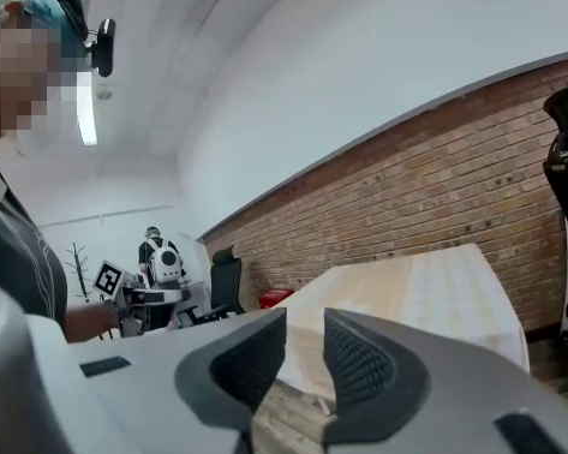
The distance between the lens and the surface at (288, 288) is 1.8 metres.
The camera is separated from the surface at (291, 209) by 1.6 metres.
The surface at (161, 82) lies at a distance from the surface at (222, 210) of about 2.0 metres.
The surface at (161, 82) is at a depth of 1.8 metres.
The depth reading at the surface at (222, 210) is 2.3 metres.
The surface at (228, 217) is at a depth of 2.2 metres.
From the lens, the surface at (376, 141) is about 1.0 metres away.
